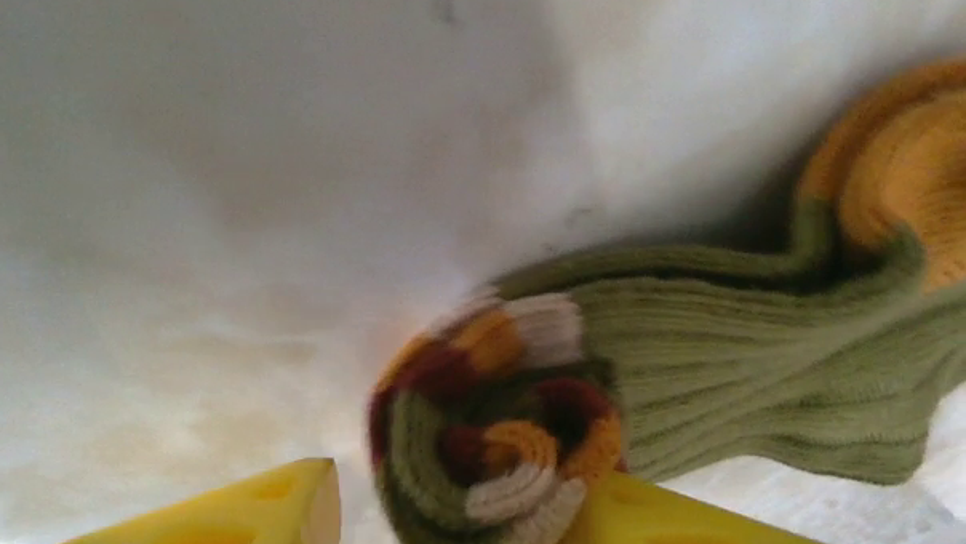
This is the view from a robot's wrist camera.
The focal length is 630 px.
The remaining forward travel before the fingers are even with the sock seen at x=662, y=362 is 1.2 cm.
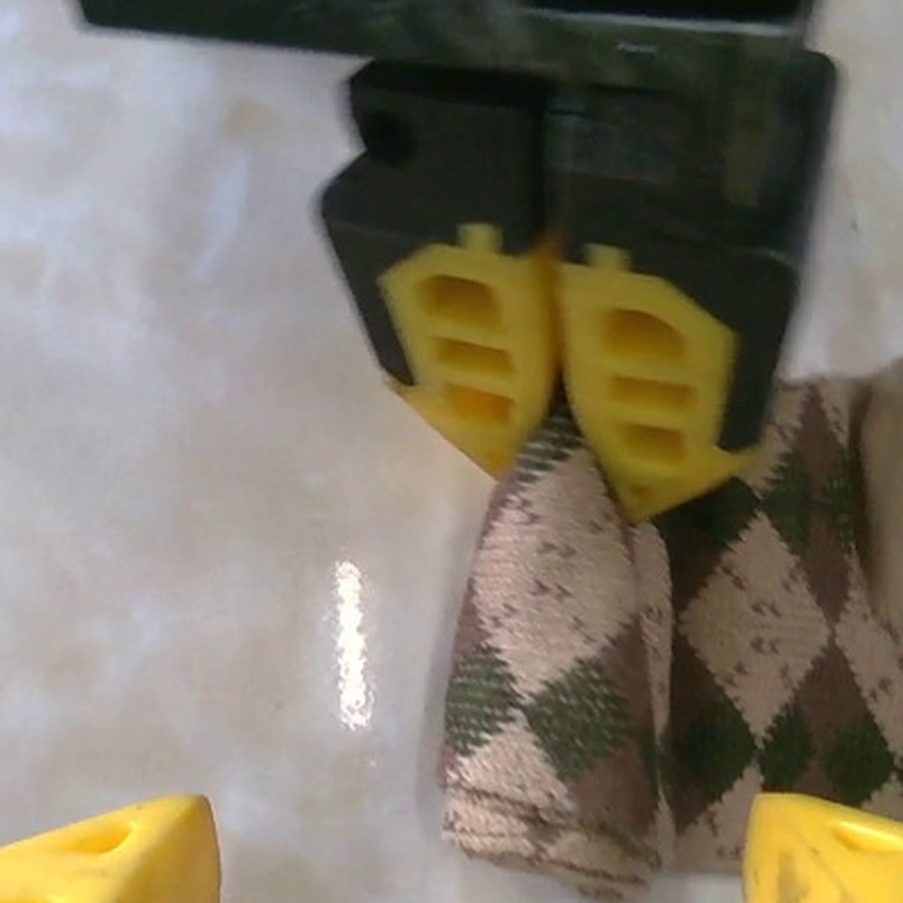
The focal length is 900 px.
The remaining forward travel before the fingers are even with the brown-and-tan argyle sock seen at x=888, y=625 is 6.0 cm.
